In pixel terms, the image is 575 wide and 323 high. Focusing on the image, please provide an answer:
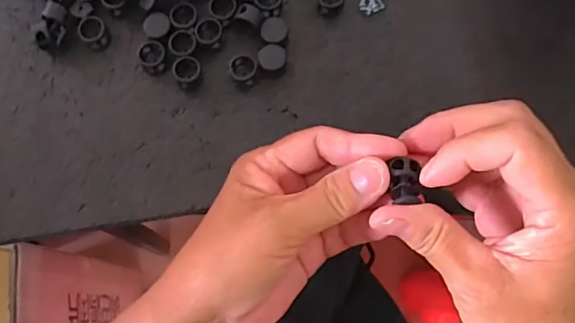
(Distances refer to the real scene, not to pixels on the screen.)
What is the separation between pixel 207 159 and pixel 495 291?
0.173 metres

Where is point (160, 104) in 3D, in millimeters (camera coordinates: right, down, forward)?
(-78, -34, 314)

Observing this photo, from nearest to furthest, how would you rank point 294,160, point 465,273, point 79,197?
point 465,273
point 294,160
point 79,197

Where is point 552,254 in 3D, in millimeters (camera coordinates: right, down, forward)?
(106, 38, 205)

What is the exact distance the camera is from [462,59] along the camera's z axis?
312 millimetres

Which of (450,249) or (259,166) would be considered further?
(259,166)

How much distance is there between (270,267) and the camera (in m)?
0.225

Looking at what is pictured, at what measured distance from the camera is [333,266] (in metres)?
0.450

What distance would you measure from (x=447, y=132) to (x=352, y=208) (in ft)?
0.173

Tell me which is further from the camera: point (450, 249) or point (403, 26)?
point (403, 26)

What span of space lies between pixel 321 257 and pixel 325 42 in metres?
0.133

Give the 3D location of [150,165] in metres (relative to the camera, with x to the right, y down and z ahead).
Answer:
(-0.082, 0.003, 0.302)

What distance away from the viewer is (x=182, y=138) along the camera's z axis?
0.308 m

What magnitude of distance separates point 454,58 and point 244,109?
0.126 meters

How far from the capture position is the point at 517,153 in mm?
200

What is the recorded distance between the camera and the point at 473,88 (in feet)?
0.996

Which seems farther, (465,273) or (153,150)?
(153,150)

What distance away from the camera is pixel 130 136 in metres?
0.307

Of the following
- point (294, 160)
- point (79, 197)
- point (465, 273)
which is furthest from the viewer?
point (79, 197)

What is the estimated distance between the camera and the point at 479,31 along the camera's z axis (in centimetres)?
32.5

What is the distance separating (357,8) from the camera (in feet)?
1.081

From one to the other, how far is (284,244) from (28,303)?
1.736ft

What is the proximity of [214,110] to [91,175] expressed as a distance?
0.083 metres
